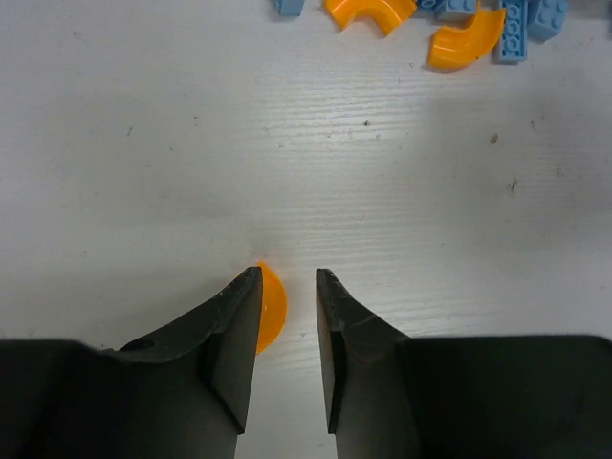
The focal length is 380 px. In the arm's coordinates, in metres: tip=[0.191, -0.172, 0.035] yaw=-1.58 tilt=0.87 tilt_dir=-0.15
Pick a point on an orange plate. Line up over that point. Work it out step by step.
Orange plate: pixel (274, 300)
Where the gripper would land: (284, 266)
Gap right in the image ≈ -0.006 m
Gap up in the image ≈ -0.015 m
Image right, in the arm's axes = (cos(yaw), sin(yaw)) = (cos(-1.58), sin(-1.58)) = (-0.009, -1.000)
Image up, in the arm's axes = (-sin(yaw), cos(yaw)) = (1.000, -0.009)
Move = gap right * image right + gap up * image up = -0.006 * (-0.009, -1.000) + (-0.015) * (1.000, -0.009) = (-0.015, 0.006) m
Target = tip + move = (0.191, -0.172) + (-0.015, 0.006) = (0.176, -0.166) m
Length of the move = sqrt((-0.015)^2 + 0.006^2) = 0.016 m
Lined up to begin with (within 0.02 m)? 0.016 < 0.02, so yes
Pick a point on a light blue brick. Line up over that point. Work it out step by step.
Light blue brick: pixel (547, 13)
Where the gripper would land: (284, 266)
Gap right in the image ≈ 0.133 m
Gap up in the image ≈ 0.126 m
Image right, in the arm's axes = (cos(yaw), sin(yaw)) = (cos(-1.58), sin(-1.58)) = (-0.009, -1.000)
Image up, in the arm's axes = (-sin(yaw), cos(yaw)) = (1.000, -0.009)
Move = gap right * image right + gap up * image up = 0.133 * (-0.009, -1.000) + 0.126 * (1.000, -0.009) = (0.125, -0.134) m
Target = tip + move = (0.191, -0.172) + (0.125, -0.134) = (0.316, -0.306) m
Length of the move = sqrt(0.125^2 + (-0.134)^2) = 0.183 m
Lined up to begin with (within 0.02 m)? 0.183 >= 0.02, so no
